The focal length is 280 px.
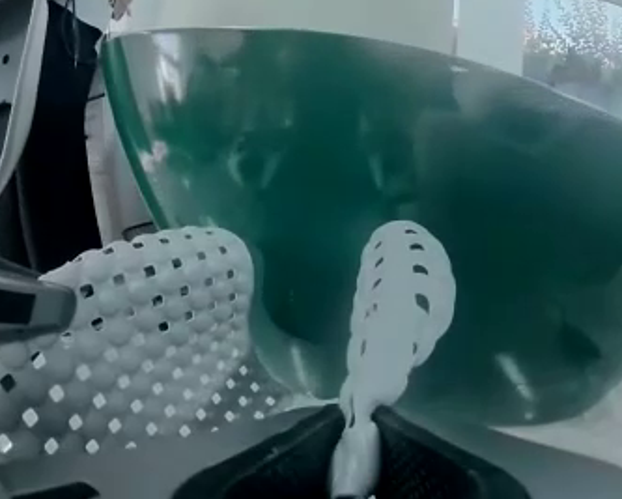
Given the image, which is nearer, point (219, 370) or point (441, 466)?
point (441, 466)

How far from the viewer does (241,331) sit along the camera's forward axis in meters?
0.338

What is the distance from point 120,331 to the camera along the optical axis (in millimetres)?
228

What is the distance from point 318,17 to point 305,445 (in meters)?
1.327

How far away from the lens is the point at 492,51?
66.4cm

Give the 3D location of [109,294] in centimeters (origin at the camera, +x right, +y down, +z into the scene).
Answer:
(-17.1, 3.5, 21.8)

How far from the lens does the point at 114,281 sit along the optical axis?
22.4cm

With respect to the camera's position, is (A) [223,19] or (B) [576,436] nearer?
(B) [576,436]

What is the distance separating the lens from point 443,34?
2.626ft

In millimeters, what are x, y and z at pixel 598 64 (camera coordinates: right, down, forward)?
(974, -694, 588)

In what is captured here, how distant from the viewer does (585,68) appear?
61.4 cm

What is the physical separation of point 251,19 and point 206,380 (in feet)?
4.622

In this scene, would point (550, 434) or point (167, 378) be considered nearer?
point (167, 378)

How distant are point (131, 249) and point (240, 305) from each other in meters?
0.136

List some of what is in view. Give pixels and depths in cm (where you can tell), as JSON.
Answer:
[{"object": "sheet", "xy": [126, 337], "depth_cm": 23.2}, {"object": "green bathtub", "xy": [518, 217]}]

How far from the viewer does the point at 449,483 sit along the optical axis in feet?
0.173

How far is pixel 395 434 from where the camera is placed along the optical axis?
0.081 m

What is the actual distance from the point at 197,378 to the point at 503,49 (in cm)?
108.9
